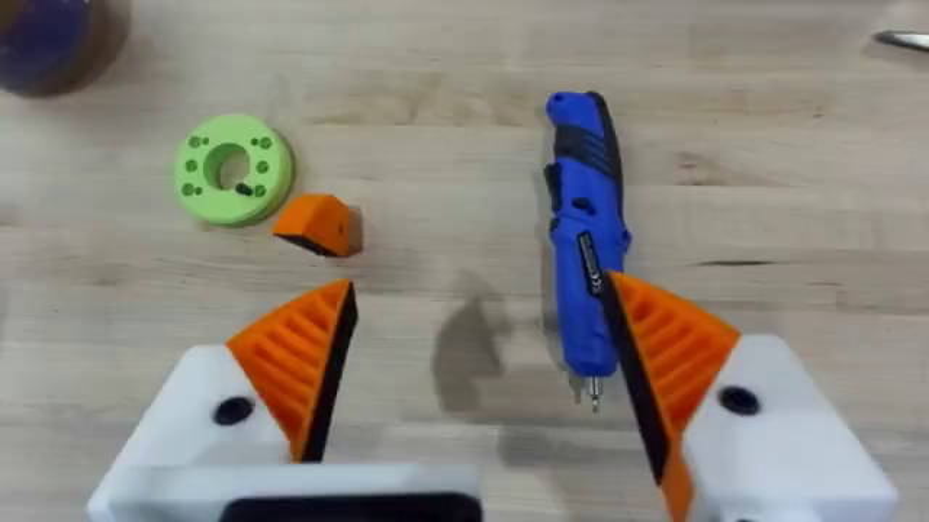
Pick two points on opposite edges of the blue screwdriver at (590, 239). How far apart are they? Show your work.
True span ≈ 20.0 cm
Edge pixels: (577, 93), (603, 378)
Apparent span = √((603 - 577)² + (378 - 93)²) = 286 px
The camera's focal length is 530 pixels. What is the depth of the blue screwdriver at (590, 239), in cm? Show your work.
Distance = focal length × true span / apparent span = 530 × 20.0 / 286 = 37.1 cm
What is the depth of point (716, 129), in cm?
40.6
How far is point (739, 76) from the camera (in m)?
0.411
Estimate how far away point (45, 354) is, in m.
0.415
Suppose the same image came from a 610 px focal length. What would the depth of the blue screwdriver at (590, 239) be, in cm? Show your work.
Distance = focal length × true span / apparent span = 610 × 20.0 / 286 = 42.7 cm
